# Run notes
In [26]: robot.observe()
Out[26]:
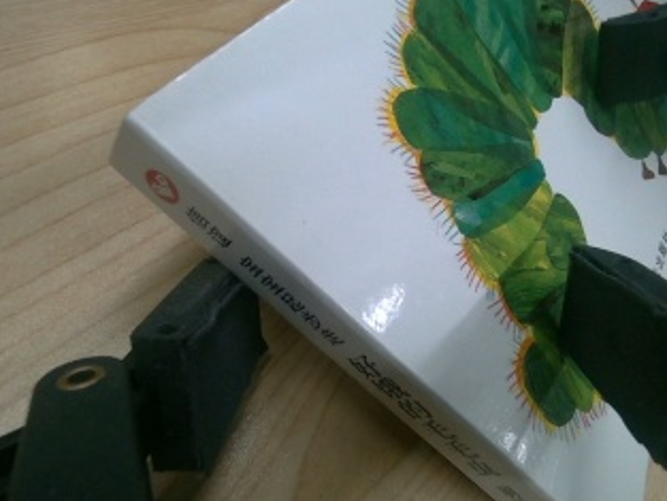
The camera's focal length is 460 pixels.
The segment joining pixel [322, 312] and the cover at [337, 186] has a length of 0.8 in.
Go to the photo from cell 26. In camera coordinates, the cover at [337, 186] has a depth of 3.1 in.
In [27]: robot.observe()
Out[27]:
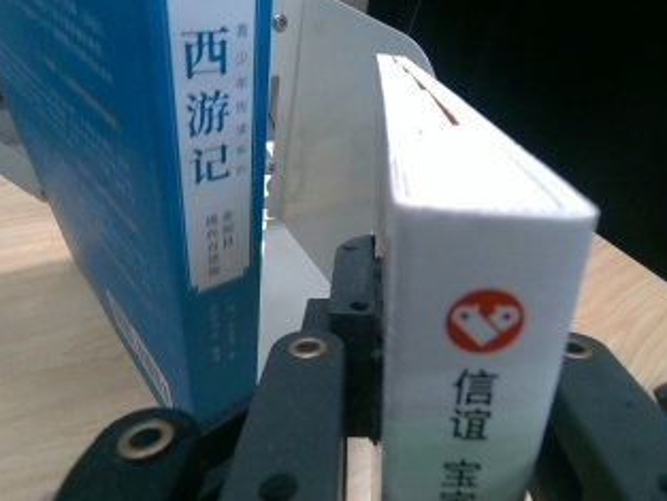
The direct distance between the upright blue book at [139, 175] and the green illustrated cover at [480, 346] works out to 3.9 in.
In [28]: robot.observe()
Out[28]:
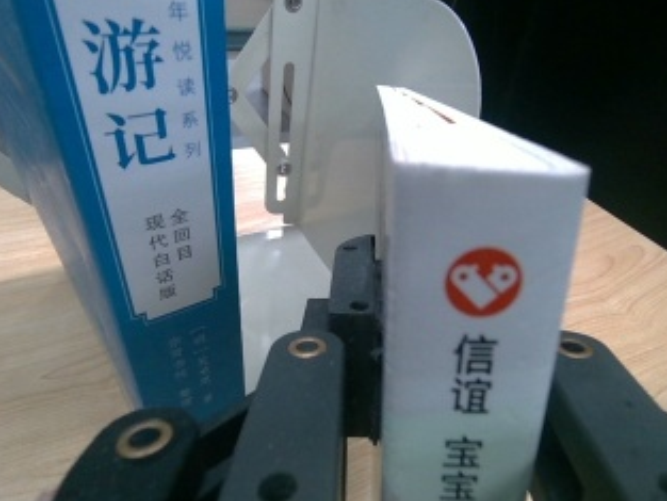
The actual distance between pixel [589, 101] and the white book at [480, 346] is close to 44.9 in.
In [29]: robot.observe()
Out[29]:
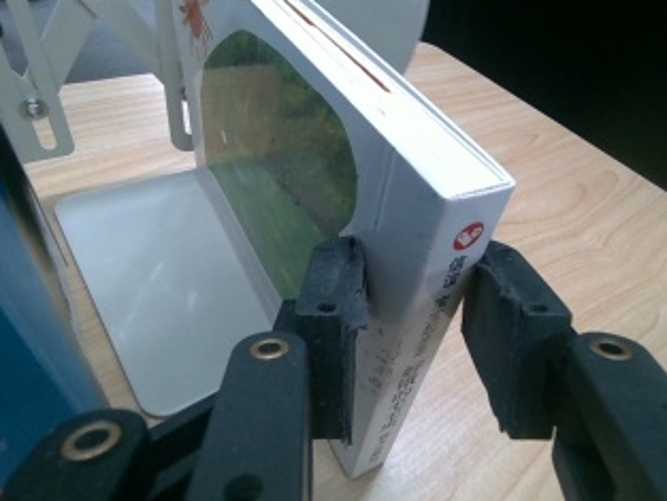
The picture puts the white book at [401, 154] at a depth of 3.1 in.
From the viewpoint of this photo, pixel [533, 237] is 10.7 in away.
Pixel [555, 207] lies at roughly 11.6 in from the camera.
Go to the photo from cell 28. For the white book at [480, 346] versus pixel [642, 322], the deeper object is pixel [642, 322].
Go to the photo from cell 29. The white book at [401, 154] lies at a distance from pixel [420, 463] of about 5.3 in.
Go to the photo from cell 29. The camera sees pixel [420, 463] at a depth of 6.7 in.
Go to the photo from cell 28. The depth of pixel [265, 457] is 2.1 in.
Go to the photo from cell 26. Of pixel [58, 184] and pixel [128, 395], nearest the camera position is pixel [128, 395].
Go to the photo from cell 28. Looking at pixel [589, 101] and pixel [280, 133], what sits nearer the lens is pixel [280, 133].
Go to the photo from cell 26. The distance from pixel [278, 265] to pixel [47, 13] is 5.0 in.
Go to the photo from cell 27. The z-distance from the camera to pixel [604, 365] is 2.7 in.
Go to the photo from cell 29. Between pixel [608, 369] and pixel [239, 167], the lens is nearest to pixel [608, 369].
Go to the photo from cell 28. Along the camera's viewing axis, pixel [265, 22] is 9.7 in out.
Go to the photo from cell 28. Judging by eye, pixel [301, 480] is 2.0 in from the camera.
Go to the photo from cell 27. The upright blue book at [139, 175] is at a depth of 4.7 in.
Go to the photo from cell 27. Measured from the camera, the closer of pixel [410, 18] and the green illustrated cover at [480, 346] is the green illustrated cover at [480, 346].
